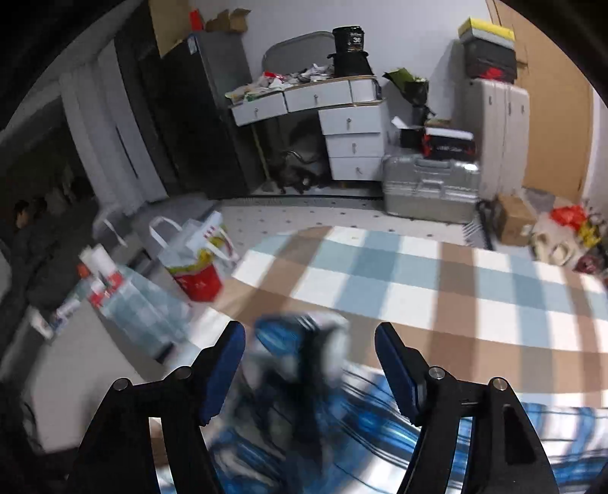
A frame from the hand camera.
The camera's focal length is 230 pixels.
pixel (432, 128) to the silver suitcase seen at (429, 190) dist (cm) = 25.0
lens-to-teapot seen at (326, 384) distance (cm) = Can't see any teapot.
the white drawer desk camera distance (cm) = 99.0
